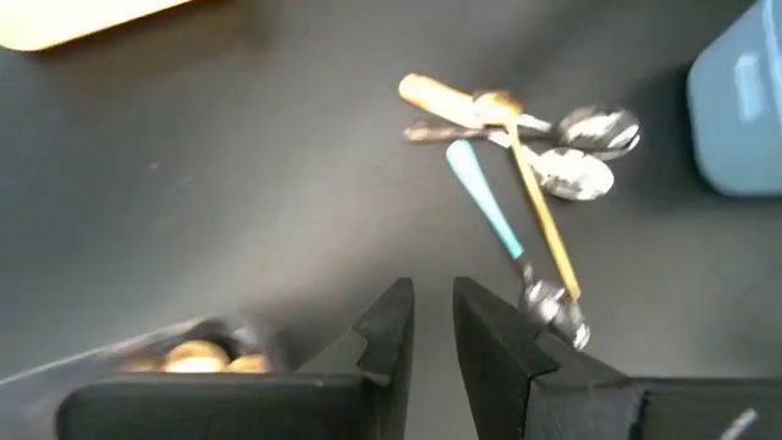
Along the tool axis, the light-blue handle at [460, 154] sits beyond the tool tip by 19 cm.
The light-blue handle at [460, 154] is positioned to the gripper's right.
